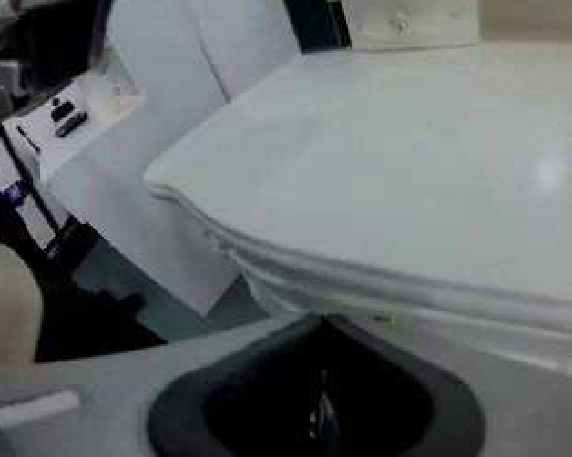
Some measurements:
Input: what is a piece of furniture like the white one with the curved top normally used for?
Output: It's normally used for setting things on.
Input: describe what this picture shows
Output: A tilted wrist-camera view of a glossy white tabletop with a curved molded edge, with dark gripper parts in the foreground and white panels and part of a person in dark clothing at the left.
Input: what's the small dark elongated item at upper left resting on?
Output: It's resting on a white surface.
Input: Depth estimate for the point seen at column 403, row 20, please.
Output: 24.7 cm
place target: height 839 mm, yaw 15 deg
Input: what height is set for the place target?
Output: 839 mm
